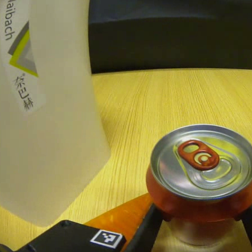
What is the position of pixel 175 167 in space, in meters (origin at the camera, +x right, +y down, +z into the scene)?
(0.022, 0.022, 0.077)

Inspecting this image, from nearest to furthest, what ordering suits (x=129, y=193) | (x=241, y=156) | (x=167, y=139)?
(x=241, y=156) < (x=167, y=139) < (x=129, y=193)

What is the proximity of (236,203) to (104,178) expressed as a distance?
170 mm

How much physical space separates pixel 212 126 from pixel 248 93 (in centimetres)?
32.4

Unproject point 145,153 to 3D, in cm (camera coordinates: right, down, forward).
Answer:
(2.5, 4.1, 23.6)

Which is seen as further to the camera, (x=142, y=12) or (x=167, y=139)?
(x=142, y=12)

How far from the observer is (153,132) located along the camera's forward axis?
0.882 ft

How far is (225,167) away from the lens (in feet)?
0.224

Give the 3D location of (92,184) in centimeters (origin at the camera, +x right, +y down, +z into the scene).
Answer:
(-4.7, 7.8, 20.8)

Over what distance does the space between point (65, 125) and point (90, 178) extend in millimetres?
87

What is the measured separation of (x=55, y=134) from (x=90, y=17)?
1.303 ft

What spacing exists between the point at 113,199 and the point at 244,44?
519mm

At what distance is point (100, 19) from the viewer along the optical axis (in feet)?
1.276

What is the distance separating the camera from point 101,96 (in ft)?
1.349

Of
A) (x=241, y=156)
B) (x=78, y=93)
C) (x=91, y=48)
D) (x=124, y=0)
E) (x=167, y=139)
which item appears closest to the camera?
(x=241, y=156)

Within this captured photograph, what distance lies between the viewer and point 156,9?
1.147 feet

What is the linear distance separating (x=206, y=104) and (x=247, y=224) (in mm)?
271

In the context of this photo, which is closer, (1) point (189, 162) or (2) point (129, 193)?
(1) point (189, 162)

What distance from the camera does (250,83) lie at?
0.353 m

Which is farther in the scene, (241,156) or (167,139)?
(167,139)

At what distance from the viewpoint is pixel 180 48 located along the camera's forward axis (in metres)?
0.429

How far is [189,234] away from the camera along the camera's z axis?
0.095 metres

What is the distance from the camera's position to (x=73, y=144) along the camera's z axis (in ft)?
0.584
